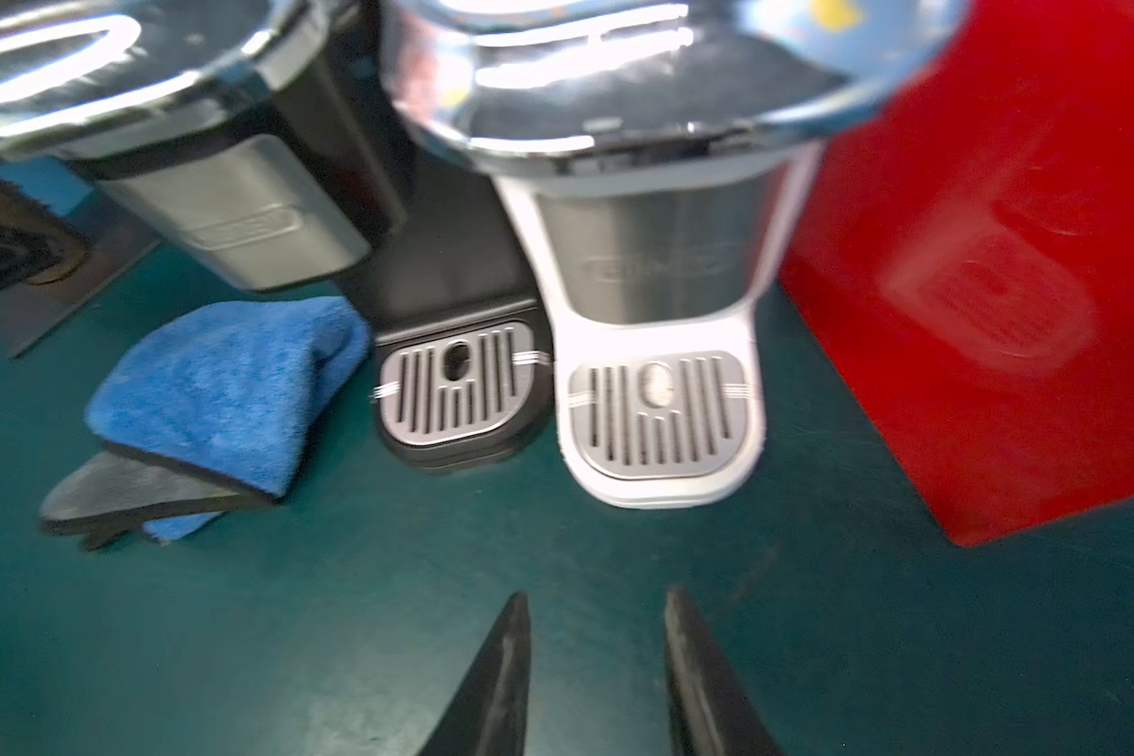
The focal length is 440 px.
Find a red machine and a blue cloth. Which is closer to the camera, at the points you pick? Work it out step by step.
Red machine: at (1002, 272), depth: about 15.9 cm
Blue cloth: at (216, 393), depth: about 27.4 cm
Depths: 15.9 < 27.4
Closer: red machine
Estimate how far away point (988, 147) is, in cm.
15.1
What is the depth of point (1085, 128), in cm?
12.5
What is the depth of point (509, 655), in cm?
8.9
